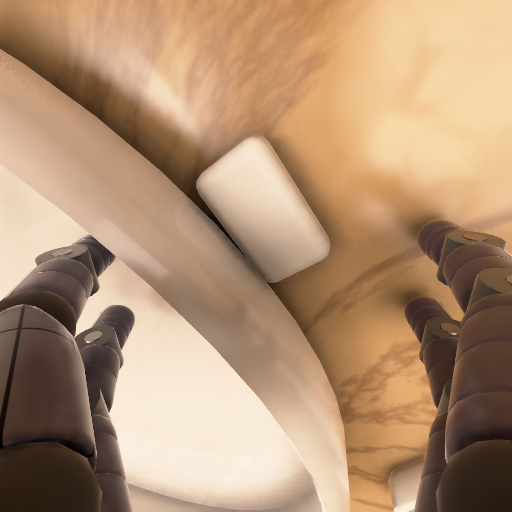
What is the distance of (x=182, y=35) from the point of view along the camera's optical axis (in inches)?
5.20

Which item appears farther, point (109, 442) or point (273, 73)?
point (273, 73)

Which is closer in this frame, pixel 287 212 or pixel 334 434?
pixel 287 212

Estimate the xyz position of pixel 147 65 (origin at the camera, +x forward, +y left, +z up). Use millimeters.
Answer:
(141, 55, 97)

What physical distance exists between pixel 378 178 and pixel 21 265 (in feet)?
0.803

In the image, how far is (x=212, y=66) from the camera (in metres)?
0.135

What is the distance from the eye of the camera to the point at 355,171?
144mm

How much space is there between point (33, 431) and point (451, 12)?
7.14 inches

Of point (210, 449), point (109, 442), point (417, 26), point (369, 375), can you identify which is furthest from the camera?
point (210, 449)

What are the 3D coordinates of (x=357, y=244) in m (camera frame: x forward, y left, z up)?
(0.161, -0.059, 0.007)

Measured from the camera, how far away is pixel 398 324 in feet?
0.590

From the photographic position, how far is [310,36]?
0.403 ft

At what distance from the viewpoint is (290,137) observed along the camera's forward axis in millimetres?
143

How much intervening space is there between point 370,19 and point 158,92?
0.105 meters

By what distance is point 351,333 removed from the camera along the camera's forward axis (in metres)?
0.191

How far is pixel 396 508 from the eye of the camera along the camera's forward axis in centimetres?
22.5

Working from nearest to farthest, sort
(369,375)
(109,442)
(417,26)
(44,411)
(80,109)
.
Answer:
(44,411) < (109,442) < (417,26) < (80,109) < (369,375)

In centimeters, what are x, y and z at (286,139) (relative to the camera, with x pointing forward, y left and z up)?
(14.4, -1.6, 6.1)

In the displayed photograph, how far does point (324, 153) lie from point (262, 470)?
28.3 cm

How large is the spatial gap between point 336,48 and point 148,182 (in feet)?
0.344

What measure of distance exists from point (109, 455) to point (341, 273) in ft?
0.460

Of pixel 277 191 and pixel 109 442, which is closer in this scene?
pixel 109 442

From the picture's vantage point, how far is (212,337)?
119 millimetres
